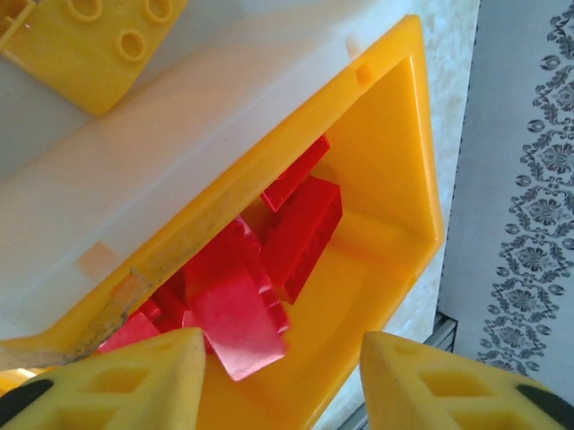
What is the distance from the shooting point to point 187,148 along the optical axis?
7.9cm

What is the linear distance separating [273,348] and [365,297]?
0.058 metres

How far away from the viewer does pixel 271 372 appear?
0.546 ft

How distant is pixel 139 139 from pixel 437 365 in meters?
0.088

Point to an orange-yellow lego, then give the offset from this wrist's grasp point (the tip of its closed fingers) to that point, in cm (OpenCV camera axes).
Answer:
(108, 45), offset (-5.5, -8.8, 1.6)

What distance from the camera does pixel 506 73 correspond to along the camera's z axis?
362 millimetres

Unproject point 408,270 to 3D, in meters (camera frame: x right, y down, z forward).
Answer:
(0.064, 0.027, 0.177)

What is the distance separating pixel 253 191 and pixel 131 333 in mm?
80

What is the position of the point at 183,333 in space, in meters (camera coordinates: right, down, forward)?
(-0.024, 0.028, 0.086)

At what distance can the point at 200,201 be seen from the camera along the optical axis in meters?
0.083

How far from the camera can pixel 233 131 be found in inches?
3.31

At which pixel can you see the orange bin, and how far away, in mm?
(395,170), 165 mm

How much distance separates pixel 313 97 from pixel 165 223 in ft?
0.171

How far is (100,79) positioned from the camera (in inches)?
4.47

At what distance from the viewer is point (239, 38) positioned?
12.9 centimetres

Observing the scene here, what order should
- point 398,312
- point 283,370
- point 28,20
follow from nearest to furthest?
point 28,20 < point 283,370 < point 398,312

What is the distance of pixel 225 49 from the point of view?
0.124 m

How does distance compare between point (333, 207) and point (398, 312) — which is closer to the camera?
point (333, 207)

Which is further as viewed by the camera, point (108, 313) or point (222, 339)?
point (222, 339)

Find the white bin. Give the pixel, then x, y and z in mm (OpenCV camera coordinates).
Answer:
(180, 152), at (-22, -15, 79)
